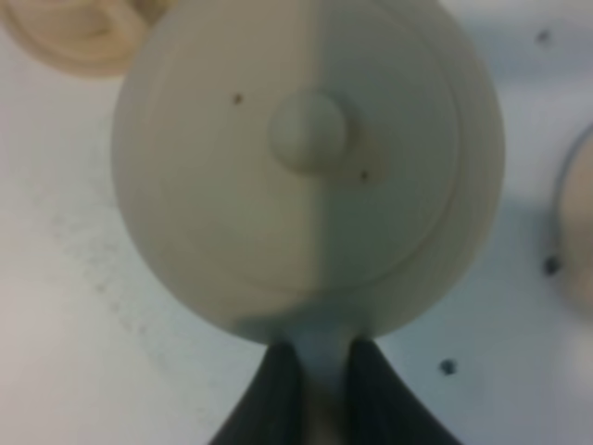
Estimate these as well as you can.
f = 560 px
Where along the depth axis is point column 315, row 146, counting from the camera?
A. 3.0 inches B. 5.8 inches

B

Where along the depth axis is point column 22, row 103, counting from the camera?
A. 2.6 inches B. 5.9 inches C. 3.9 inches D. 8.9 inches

D

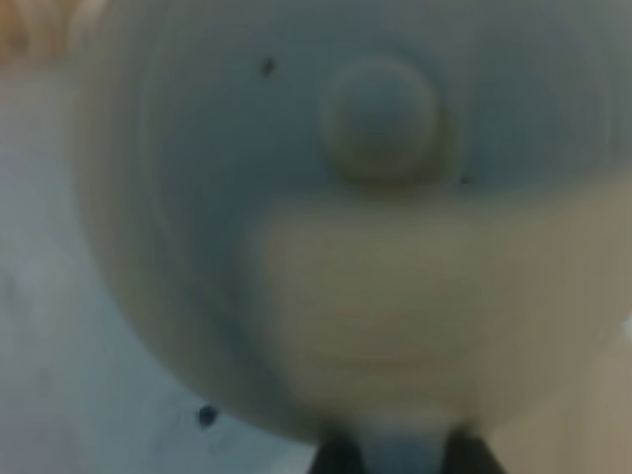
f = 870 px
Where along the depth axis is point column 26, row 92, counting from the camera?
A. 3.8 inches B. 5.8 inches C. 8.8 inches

C

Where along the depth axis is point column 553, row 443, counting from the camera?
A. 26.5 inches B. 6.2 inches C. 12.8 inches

C

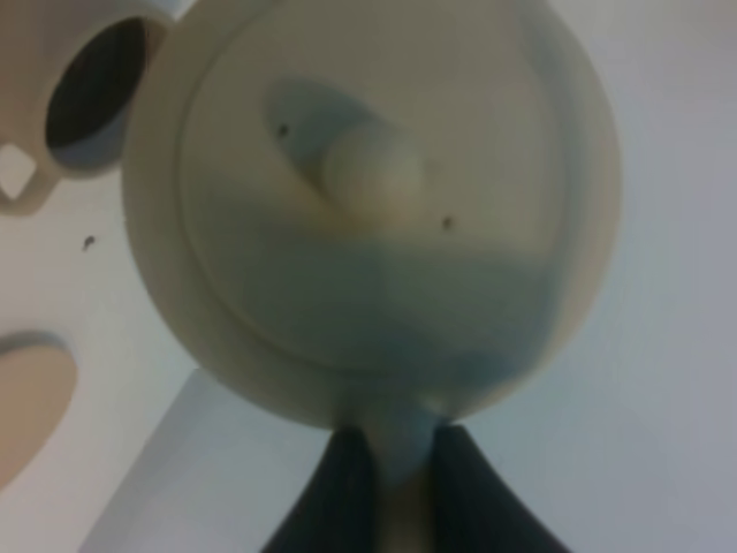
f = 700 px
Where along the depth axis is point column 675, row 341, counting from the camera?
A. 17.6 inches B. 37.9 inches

A

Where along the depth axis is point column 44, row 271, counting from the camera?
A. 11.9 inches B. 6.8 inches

A

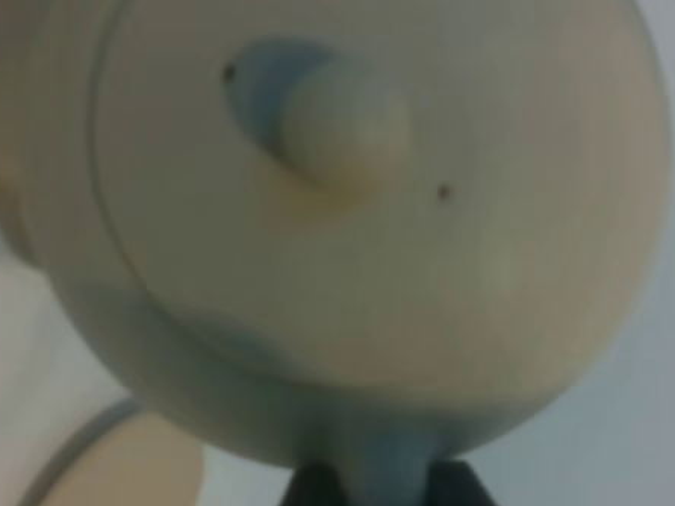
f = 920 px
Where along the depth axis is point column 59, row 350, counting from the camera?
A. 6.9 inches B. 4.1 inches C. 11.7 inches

C

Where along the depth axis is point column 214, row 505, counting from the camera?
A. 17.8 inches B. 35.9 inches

A

